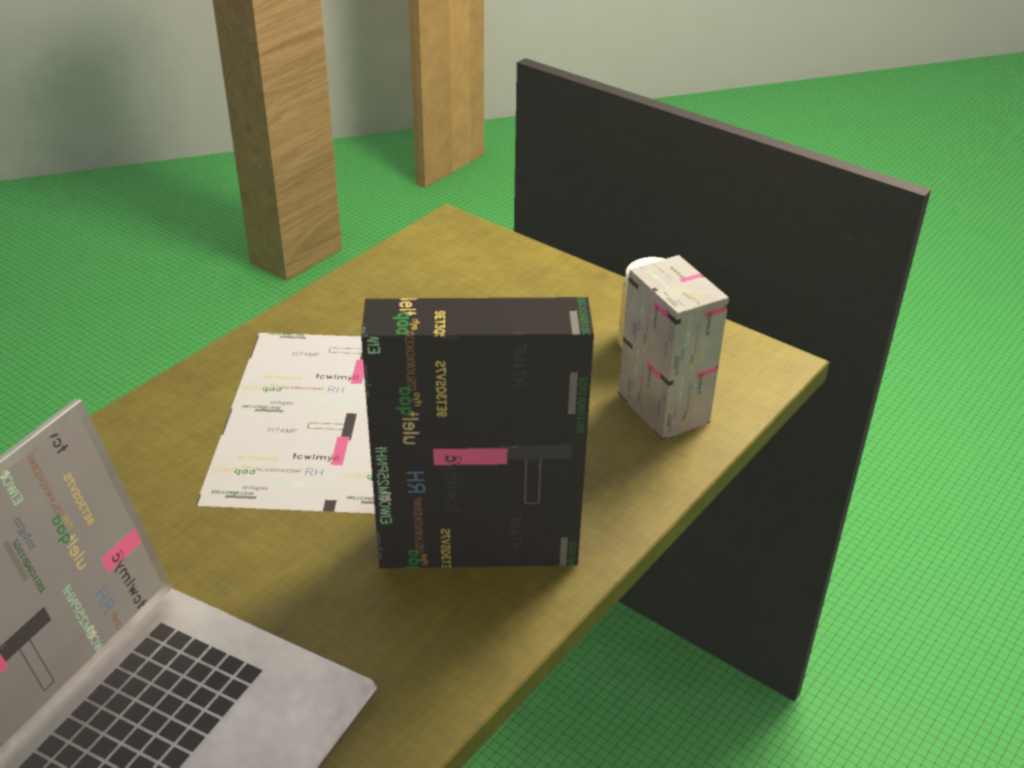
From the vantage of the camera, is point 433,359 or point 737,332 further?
point 737,332

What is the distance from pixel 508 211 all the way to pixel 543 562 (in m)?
2.239

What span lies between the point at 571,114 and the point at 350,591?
2.778 feet

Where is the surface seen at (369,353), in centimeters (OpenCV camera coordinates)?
(-11.6, -2.5, 97.4)

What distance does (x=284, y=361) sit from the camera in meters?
1.384

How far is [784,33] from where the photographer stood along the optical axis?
3866mm

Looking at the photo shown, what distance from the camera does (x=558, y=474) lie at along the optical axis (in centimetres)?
106.4

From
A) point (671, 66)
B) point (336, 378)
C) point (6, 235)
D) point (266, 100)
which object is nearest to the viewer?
point (336, 378)

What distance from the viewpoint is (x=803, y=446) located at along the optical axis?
1.719m

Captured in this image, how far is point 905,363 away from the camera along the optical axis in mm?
2755

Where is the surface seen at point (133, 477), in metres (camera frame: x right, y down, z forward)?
(-0.389, 0.096, 1.226)

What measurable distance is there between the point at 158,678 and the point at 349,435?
1.168 ft

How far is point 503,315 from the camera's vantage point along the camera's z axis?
0.989m

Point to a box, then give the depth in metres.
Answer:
(477, 428), 1.028 metres

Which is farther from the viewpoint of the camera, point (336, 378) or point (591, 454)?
point (336, 378)

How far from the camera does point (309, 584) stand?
1.115 meters

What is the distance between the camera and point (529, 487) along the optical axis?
107.3 centimetres

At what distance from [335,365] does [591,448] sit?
1.053 feet
